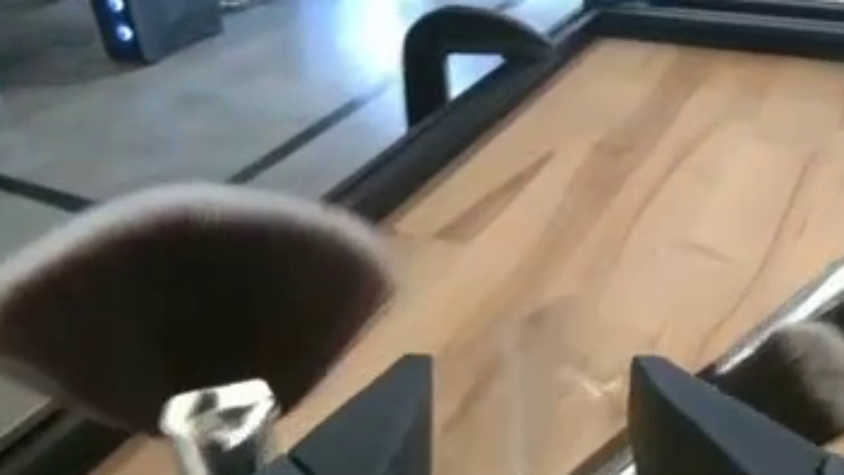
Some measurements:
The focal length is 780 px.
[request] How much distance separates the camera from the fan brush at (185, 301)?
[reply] 13.8 cm
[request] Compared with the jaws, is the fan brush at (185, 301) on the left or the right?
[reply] left
